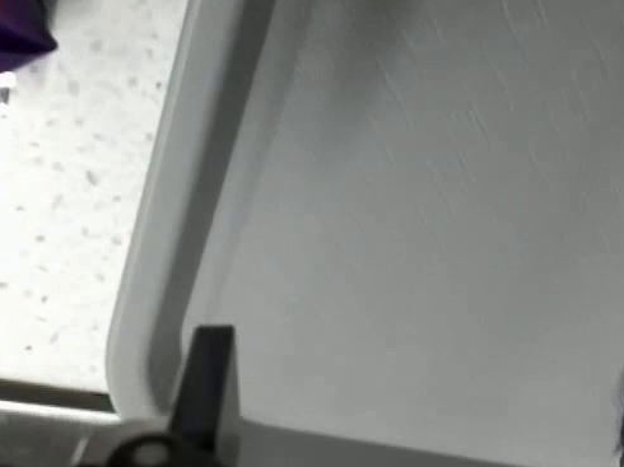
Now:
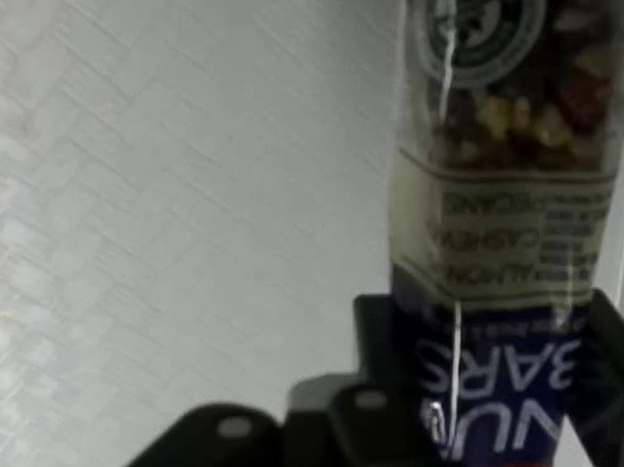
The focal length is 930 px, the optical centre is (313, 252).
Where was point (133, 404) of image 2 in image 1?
out of view
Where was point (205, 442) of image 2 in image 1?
on the gripper
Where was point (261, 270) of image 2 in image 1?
out of view
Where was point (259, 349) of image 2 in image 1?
out of view
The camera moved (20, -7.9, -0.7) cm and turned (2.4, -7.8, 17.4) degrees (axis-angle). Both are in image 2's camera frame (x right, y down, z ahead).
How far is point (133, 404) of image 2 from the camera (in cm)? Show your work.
Match in image 1: out of view, so can't triangulate
Depth by eye ≈ 25.5 cm
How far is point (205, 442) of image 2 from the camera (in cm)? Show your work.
Match in image 1: it moves with the camera, so can't triangulate
Depth by eye ≈ 11.7 cm
